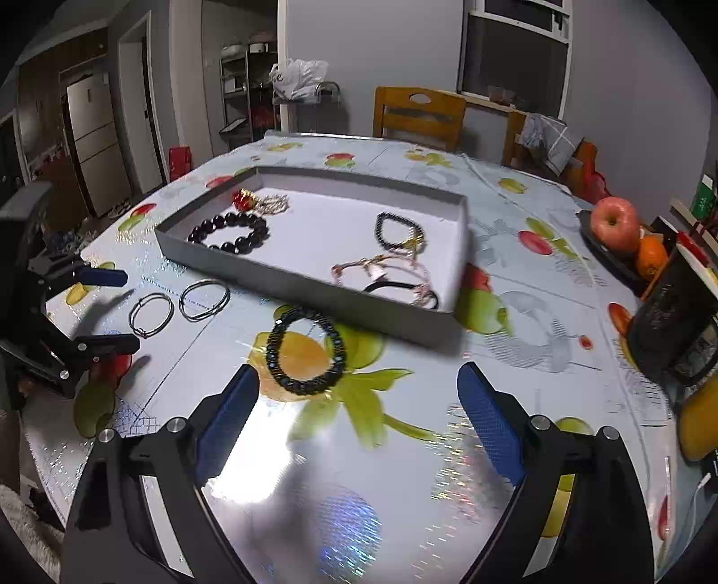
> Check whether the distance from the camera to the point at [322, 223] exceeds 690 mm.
No.
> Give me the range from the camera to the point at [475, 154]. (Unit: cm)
I'd estimate 110.8 cm.
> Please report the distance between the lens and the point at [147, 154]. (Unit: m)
Roughly 2.219 m from the viewpoint.
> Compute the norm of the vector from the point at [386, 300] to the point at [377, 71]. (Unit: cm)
It comes to 136.0 cm.
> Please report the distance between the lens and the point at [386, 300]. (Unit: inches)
About 6.5 in.
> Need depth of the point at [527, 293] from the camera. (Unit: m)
Looks like 0.227 m.
